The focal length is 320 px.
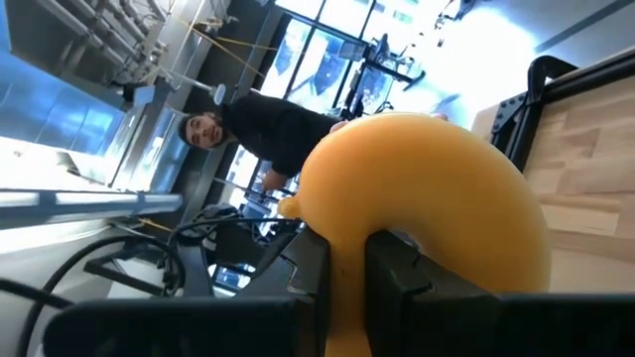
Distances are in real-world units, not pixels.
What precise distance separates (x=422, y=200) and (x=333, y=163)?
0.03 meters

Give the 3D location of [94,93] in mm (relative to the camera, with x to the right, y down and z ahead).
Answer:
(-1535, -574, 2228)

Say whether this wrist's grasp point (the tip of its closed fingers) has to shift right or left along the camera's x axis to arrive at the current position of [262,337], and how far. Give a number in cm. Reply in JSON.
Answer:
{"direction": "left", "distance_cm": 1.6}

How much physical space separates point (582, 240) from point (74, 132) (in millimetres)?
2646

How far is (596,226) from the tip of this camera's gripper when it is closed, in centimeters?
35.7

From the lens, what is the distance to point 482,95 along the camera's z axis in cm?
249.2

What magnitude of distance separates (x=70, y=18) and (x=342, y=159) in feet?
9.39

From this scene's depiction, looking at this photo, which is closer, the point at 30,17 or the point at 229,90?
the point at 30,17

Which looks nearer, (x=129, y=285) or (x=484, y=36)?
(x=129, y=285)

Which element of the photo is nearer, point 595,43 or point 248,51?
point 595,43

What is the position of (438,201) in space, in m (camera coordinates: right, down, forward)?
(0.033, 0.007, 0.086)

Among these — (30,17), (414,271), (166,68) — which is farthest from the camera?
(166,68)

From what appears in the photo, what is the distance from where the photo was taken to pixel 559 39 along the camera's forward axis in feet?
6.12

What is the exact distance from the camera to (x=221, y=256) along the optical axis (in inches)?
18.52

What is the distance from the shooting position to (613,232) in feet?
1.02

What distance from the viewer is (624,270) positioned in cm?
29.1

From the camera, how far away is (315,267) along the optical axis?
0.07 m

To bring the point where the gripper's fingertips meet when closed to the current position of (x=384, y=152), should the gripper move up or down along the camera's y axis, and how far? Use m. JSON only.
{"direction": "up", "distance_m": 0.025}

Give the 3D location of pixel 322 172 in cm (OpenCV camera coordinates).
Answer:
(0.2, -0.1, 8.9)

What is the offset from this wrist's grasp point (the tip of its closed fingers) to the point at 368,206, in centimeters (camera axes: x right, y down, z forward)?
(0.4, -1.0, -2.4)

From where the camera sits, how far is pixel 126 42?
9.093 ft

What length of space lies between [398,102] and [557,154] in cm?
460.7

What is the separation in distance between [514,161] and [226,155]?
4.26 meters

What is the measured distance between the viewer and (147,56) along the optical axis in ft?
10.11

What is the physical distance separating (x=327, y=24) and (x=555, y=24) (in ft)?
10.54

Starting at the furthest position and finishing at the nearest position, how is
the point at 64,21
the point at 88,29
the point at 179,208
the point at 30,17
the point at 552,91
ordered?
the point at 179,208
the point at 88,29
the point at 64,21
the point at 30,17
the point at 552,91

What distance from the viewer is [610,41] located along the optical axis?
150.2 centimetres
